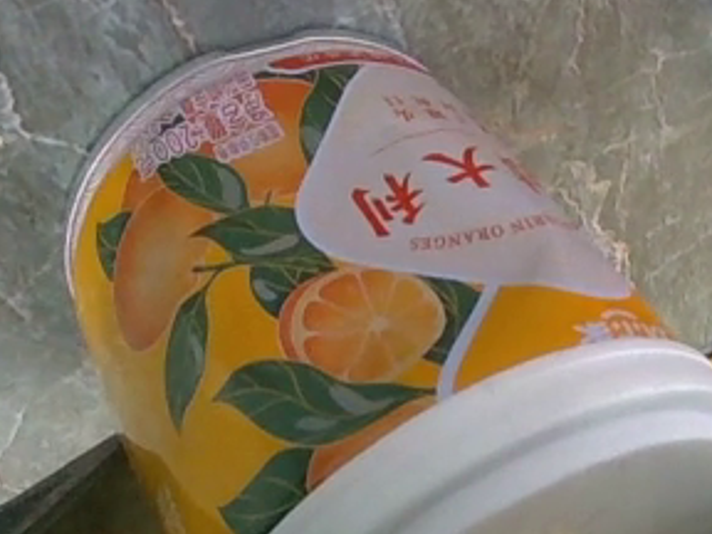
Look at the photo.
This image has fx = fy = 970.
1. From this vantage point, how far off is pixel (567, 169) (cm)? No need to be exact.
That's 17 centimeters.
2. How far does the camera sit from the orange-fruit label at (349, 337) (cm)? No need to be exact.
It's roughly 9 centimeters from the lens.
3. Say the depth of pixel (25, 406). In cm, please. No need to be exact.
Maybe 15 centimeters.
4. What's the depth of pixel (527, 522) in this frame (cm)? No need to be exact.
I'd estimate 8 centimeters.
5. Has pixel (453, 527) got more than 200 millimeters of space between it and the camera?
no
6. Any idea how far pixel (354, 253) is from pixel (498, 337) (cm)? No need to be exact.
They're about 2 centimeters apart.
